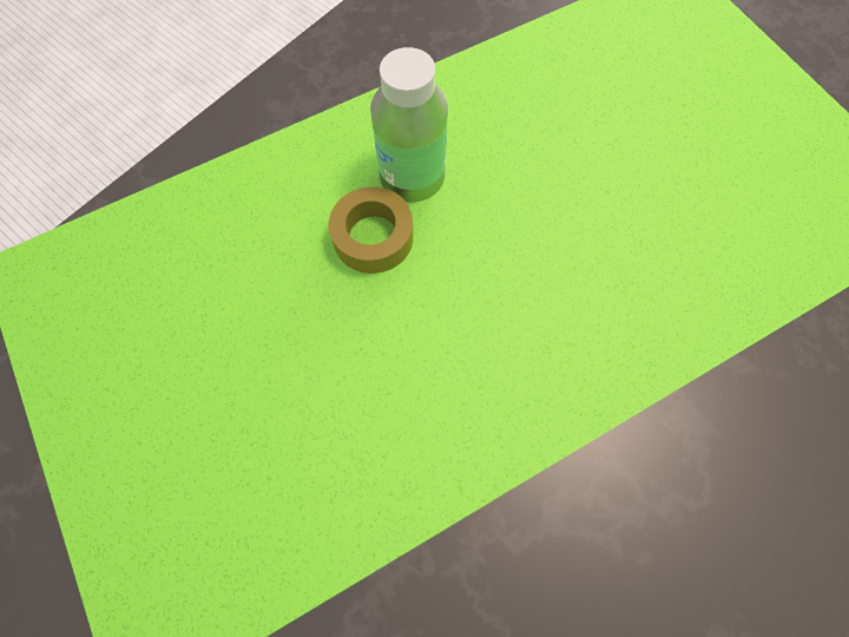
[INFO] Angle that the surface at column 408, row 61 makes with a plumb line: 90 degrees
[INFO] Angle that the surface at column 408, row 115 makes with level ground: 62 degrees
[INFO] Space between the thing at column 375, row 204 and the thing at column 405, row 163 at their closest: 0.006m
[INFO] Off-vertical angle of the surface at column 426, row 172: 0 degrees
